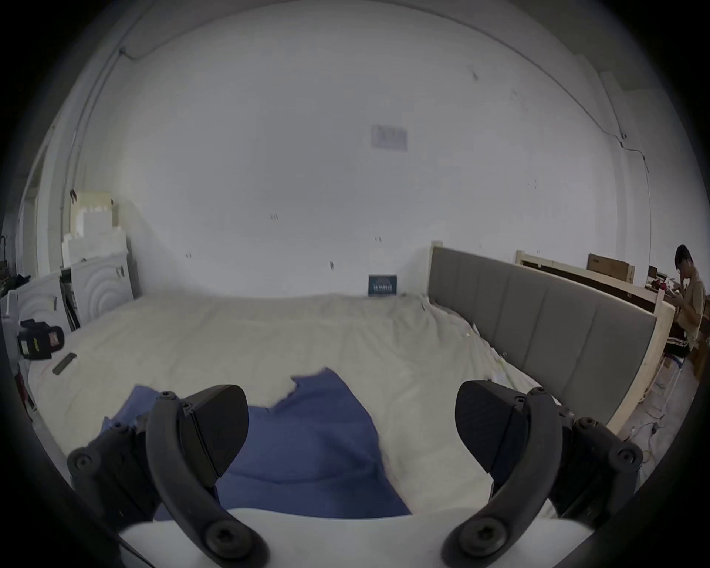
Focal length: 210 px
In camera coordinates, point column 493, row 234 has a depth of 1290 mm.
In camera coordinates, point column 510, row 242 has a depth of 1321 mm.
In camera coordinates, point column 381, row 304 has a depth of 1088 mm.
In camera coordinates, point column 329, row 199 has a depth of 1138 mm.
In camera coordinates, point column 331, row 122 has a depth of 1007 mm.
